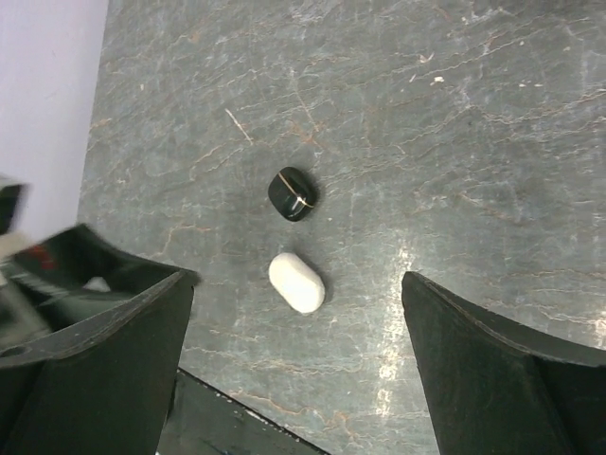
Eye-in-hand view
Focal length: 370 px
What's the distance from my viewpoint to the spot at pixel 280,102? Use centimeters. roughly 40.9cm
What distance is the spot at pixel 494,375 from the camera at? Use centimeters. roughly 7.9cm
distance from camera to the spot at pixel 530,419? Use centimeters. roughly 6.7cm
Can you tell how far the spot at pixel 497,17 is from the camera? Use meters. roughly 0.290m
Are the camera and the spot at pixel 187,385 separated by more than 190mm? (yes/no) yes
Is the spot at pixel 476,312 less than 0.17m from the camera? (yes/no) yes
